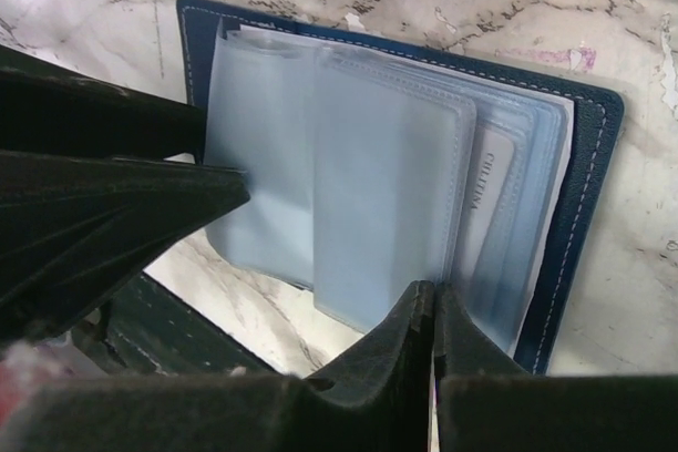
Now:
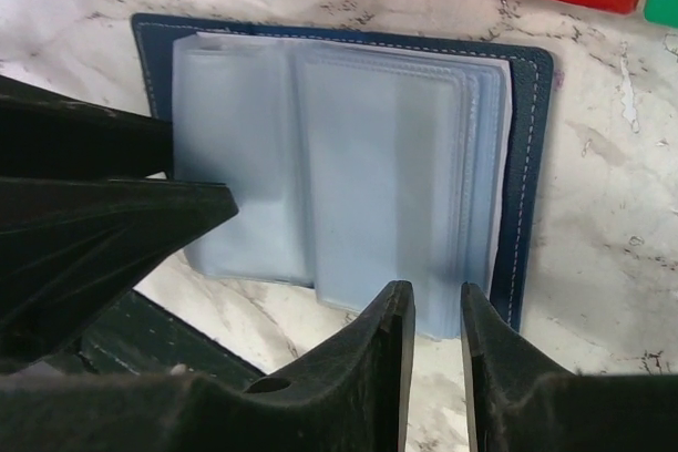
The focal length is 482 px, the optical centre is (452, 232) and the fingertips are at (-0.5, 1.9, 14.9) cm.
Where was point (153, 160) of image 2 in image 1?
[177, 144]
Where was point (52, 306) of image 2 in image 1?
[50, 291]
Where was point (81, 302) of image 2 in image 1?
[80, 289]
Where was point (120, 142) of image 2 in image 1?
[142, 125]
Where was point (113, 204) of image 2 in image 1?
[115, 183]
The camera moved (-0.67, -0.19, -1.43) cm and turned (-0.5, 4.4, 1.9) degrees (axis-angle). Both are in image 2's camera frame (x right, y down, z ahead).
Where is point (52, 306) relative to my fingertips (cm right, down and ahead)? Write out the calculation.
Same point in image 1: (50, 291)
Lens distortion: small
With the camera's turn undone = (50, 291) rotated by (0.5, -4.4, -1.9) degrees = (-14, 306)
Disparity in x = -14 - 52 = -66 px
Pixels from centre = -14 - 452 = -466 px
Depth = (focal length * move right - pixels from centre * move ahead) / disparity = (482 * (-0.67) - (-466) * (-1.43)) / (-66) = (-322.94 - 666.38) / (-66) = -989.32 / (-66) = 15.0 cm
Right of the camera: about -12.6 cm
Down from the camera: about 2.3 cm
From the fingertips = (right, down, depth) - fingertips = (-12.6, 2.3, 15.0) - (-0.5, 1.9, 14.9) = (-12.1, 0.4, 0.1) cm
Would the fingertips close on that exact spot? no
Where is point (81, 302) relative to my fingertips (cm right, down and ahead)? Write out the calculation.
Same point in image 1: (80, 289)
Lens distortion: small
With the camera's turn undone = (80, 289) rotated by (0.5, -4.4, -1.9) degrees = (20, 302)
Disparity in x = 20 - 81 = -61 px
Pixels from centre = 20 - 452 = -432 px
Depth = (focal length * move right - pixels from centre * move ahead) / disparity = (482 * (-0.67) - (-432) * (-1.43)) / (-61) = (-322.94 - 617.76) / (-61) = -940.7 / (-61) = 15.4 cm
Right of the camera: about -12.0 cm
Down from the camera: about 2.3 cm
From the fingertips = (right, down, depth) - fingertips = (-12.0, 2.3, 15.4) - (-0.5, 1.9, 14.9) = (-11.5, 0.4, 0.5) cm
Would the fingertips close on that exact spot? no
